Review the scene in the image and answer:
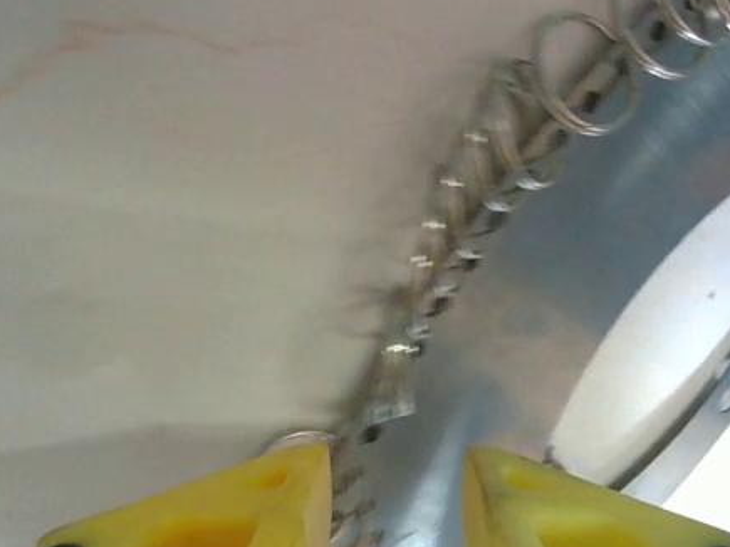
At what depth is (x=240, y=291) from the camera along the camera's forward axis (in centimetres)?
11.4

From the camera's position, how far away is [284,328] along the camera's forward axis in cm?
12.0

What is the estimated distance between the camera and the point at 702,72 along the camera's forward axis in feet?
0.433

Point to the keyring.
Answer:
(646,175)

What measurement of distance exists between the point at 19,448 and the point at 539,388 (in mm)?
104

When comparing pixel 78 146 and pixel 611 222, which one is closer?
pixel 78 146

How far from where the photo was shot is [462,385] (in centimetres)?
14.0

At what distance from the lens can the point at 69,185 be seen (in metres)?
0.097

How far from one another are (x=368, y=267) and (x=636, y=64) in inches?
2.58

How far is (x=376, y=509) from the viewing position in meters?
0.144

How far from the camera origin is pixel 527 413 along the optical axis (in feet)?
0.497

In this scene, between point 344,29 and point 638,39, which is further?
point 638,39

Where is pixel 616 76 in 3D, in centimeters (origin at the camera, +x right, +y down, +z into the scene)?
(4.9, -3.8, 12.4)

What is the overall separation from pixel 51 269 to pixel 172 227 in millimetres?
19

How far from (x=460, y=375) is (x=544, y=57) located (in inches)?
2.58

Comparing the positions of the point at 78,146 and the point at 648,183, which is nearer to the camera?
the point at 78,146

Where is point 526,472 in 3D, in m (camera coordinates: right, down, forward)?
(0.020, 0.025, 0.083)

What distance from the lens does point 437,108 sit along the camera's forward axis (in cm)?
11.5
